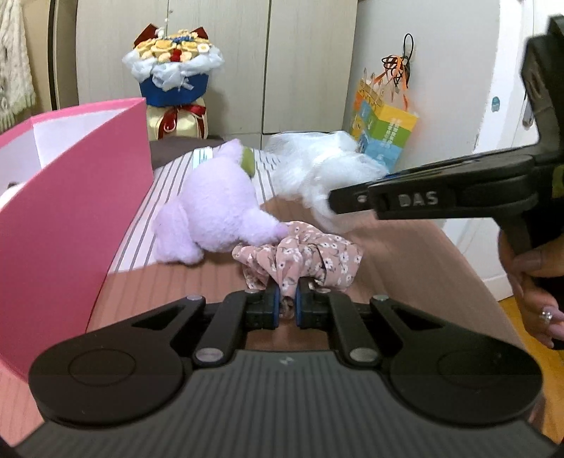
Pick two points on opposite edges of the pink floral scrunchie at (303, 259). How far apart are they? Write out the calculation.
Actual size ≈ 7.4 cm
Opposite edges: (243, 267), (361, 249)
Size in the image = sqrt((361 - 243)^2 + (267 - 249)^2) = 119 px
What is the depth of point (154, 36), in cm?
54.3
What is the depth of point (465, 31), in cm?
38.5
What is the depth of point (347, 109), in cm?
102.6
